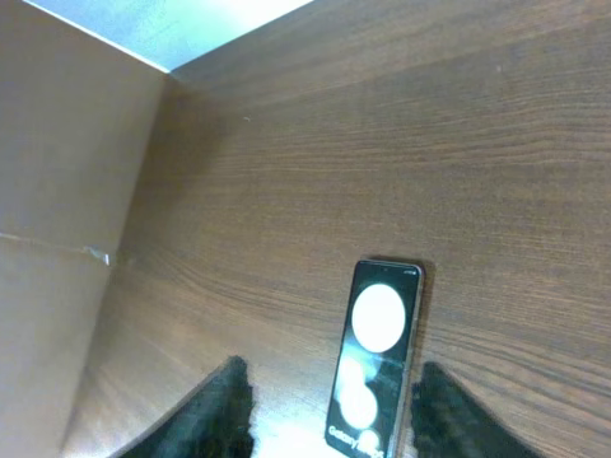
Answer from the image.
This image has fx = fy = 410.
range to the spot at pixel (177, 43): 78.6 centimetres
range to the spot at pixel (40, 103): 79.1 centimetres
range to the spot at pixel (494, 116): 31.8 centimetres
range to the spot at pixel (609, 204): 24.4 centimetres
